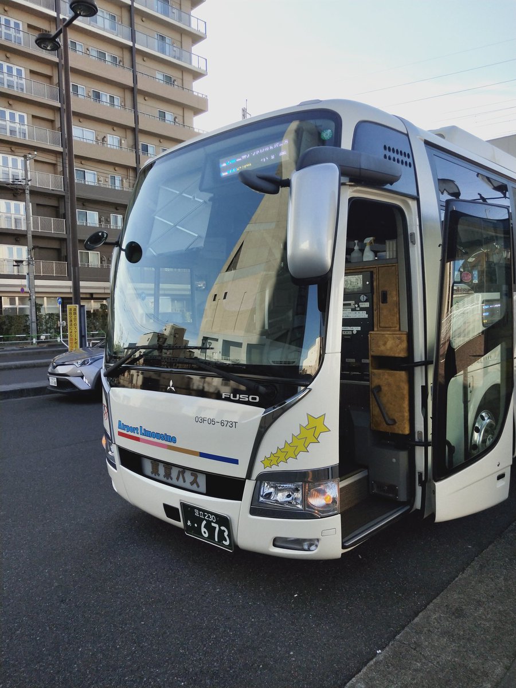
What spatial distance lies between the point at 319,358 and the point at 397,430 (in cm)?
111

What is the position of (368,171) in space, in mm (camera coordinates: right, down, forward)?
(615, -961, 2637)

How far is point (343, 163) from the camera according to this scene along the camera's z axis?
2.53 m

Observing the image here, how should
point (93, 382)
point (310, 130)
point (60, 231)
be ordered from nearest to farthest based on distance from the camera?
point (310, 130) < point (93, 382) < point (60, 231)

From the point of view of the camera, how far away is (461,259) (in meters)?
3.17

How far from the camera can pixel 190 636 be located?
8.22 ft

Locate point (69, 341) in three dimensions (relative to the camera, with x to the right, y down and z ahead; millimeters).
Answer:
(-5355, -57, 13445)

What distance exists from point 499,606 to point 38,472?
14.9 feet

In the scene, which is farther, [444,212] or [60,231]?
[60,231]

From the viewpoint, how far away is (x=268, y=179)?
2586 millimetres

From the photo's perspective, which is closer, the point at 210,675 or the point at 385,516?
the point at 210,675

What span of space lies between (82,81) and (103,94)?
1747 mm

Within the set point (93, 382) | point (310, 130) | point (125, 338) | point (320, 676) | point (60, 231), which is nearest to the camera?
point (320, 676)

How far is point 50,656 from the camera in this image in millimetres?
2379

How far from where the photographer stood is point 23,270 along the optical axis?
1377 inches

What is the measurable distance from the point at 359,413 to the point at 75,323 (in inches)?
443

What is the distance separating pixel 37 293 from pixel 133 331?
118 feet

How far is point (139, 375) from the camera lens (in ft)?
10.4

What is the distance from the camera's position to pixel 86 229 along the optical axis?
3744 cm

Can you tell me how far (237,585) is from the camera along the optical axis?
298 cm

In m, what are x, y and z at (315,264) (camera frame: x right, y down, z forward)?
(0.28, -0.39, 2.30)

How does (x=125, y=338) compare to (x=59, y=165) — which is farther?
(x=59, y=165)

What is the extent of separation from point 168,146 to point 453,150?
4261 centimetres
